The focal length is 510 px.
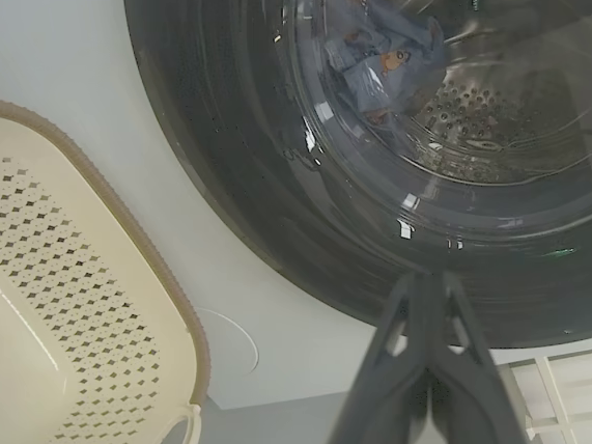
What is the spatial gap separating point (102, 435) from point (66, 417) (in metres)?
0.05

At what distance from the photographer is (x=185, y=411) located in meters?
0.46

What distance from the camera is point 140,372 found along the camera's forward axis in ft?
1.65

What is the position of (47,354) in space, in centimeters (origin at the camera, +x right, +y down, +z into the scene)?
(-21.4, 11.7, 52.4)

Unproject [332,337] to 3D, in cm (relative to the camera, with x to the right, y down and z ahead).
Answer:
(3.7, 11.5, 51.8)

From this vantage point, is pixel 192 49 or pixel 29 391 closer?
pixel 192 49

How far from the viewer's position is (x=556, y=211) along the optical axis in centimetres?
36.2

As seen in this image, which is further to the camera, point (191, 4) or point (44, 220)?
point (44, 220)

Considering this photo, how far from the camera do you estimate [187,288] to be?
0.54 meters

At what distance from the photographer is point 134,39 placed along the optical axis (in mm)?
363

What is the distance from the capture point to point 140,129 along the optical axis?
450mm

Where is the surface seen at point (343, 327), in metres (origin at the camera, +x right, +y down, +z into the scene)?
(0.047, 0.103, 0.504)

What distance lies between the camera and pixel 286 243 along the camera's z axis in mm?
415

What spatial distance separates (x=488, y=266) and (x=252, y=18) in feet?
0.83

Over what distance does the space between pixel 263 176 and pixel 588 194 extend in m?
0.25

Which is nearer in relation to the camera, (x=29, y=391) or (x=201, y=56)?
(x=201, y=56)

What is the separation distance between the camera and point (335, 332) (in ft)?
1.68

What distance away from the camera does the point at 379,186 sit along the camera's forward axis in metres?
0.42

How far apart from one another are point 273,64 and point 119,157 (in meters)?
0.17

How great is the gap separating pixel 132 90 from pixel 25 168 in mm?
99

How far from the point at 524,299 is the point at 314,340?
22.5 centimetres
